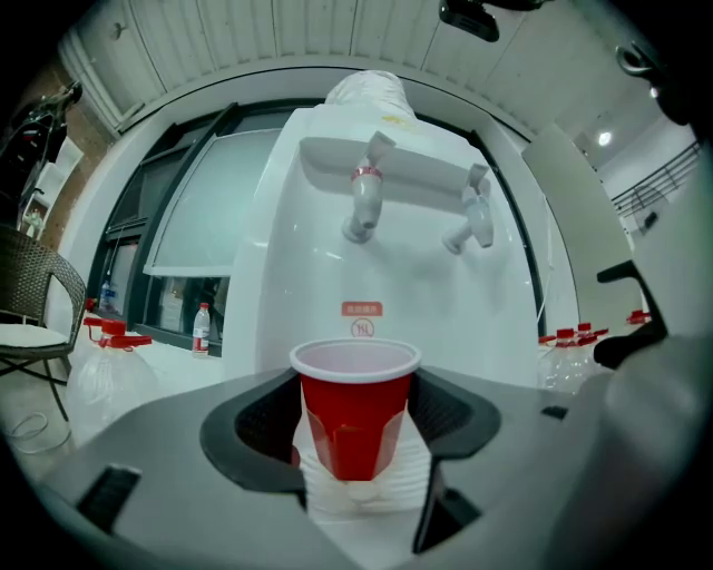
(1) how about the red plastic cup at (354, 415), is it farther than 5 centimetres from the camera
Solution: yes
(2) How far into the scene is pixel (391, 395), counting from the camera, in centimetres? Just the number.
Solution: 8.5
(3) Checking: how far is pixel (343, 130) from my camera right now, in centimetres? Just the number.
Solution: 14.6
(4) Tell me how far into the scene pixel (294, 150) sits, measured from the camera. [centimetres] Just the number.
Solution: 13.7
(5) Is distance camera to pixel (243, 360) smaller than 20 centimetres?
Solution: yes
